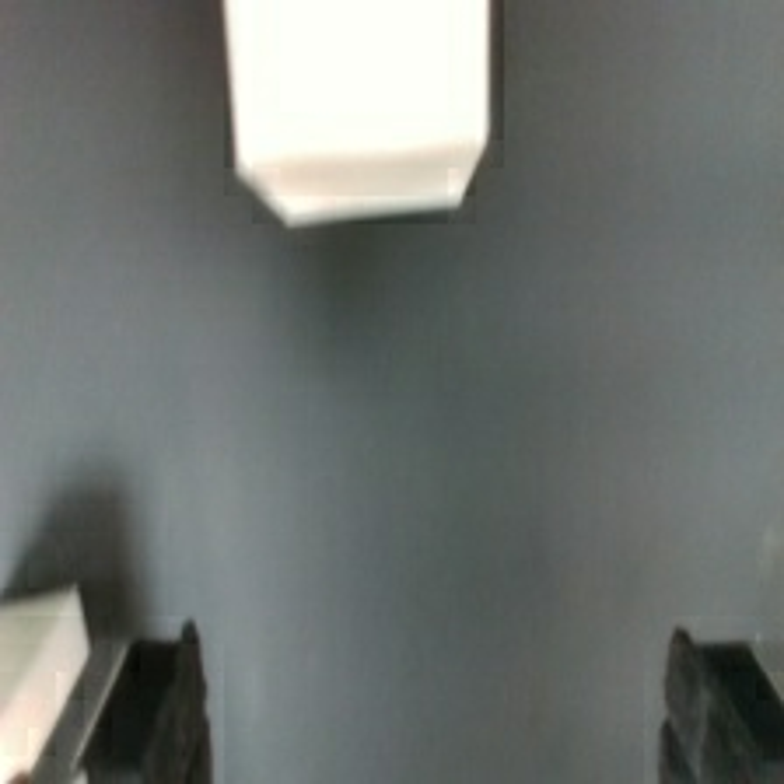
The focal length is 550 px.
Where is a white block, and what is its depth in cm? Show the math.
Position in the image: (341, 106)
Opposite edges: (232, 112), (488, 112)
Size in pixels = 488 - 232 = 256 px
True size ≈ 3.5 cm
Depth = focal length · true size / size in pixels = 550 · 3.5 / 256 = 7.5 cm
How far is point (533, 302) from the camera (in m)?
0.12
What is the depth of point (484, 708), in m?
0.14
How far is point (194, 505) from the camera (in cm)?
12.6
